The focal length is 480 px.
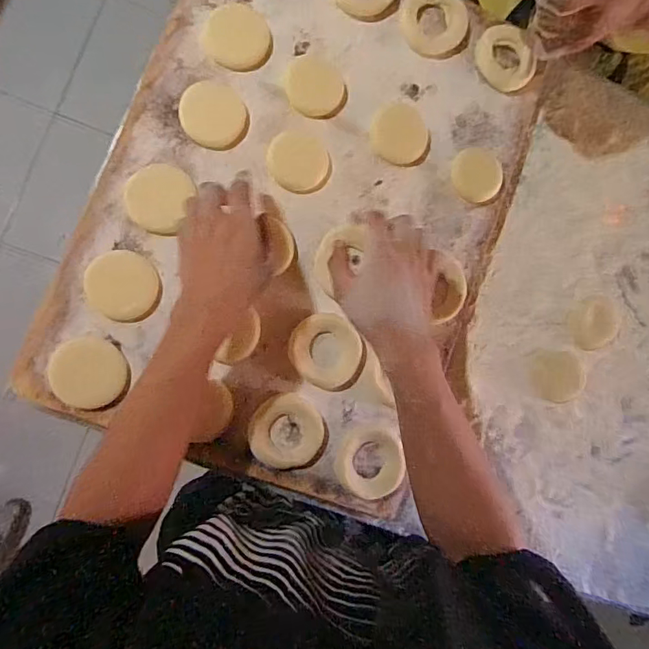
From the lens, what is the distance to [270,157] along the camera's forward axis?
53.4cm

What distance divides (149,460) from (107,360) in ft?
0.448

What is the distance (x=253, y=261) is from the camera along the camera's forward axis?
431mm

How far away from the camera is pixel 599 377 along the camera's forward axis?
61.8 cm

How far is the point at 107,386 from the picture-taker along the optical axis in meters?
0.494

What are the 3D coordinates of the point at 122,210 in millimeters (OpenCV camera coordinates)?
(-212, -119, 506)

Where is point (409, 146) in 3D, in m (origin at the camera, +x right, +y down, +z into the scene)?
(0.099, -0.207, 0.561)

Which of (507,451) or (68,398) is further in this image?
(507,451)

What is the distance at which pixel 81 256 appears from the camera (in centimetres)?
50.3

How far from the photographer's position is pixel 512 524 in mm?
589

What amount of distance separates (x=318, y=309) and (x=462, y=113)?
0.293m

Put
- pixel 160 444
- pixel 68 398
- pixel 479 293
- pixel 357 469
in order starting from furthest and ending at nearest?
pixel 479 293 → pixel 357 469 → pixel 68 398 → pixel 160 444

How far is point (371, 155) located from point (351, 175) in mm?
33

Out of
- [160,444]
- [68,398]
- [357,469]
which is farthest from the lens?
[357,469]

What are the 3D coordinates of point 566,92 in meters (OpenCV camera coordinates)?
(0.310, -0.297, 0.618)

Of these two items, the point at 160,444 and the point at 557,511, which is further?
the point at 557,511

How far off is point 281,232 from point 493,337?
0.954 feet

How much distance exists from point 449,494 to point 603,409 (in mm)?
313

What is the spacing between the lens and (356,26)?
555 millimetres

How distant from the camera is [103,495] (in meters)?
0.391

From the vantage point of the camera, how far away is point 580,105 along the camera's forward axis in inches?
24.39

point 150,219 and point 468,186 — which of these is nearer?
point 150,219

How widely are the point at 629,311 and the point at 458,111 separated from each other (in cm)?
34.1
